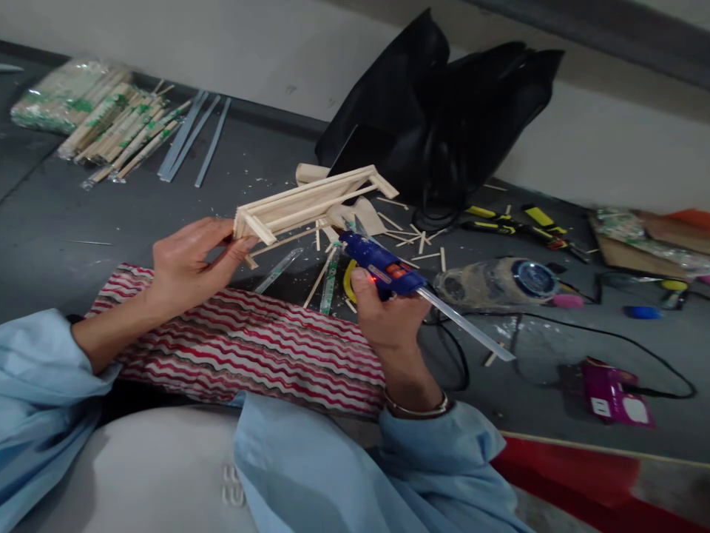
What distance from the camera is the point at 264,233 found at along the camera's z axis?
0.147 meters

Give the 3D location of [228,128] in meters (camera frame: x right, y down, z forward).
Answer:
(-0.224, -0.343, 0.383)

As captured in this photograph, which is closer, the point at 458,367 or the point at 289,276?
the point at 289,276

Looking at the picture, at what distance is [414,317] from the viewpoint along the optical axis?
260mm

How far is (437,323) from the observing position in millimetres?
447

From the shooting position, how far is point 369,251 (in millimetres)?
247

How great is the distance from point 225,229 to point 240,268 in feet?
0.525

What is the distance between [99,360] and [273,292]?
0.714 ft

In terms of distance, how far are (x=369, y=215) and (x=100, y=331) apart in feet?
1.444

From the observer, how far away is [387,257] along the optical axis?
9.59 inches

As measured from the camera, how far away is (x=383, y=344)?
261mm

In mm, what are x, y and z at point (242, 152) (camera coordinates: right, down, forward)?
(-192, -274, 379)

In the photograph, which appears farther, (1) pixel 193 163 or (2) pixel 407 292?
(1) pixel 193 163

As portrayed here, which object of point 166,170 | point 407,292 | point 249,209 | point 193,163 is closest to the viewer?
point 249,209

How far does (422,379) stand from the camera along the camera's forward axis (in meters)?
0.291

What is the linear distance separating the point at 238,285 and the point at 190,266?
15.9 centimetres

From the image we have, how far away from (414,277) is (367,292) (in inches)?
1.79

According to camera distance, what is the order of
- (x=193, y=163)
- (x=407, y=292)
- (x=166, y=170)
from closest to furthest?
(x=407, y=292) → (x=166, y=170) → (x=193, y=163)

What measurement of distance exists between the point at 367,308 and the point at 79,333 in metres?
0.275

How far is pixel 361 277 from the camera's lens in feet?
0.830

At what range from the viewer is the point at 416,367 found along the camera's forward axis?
285 millimetres

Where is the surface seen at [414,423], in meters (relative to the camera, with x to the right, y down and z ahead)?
(0.059, 0.228, 0.305)

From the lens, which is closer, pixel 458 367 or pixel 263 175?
pixel 263 175
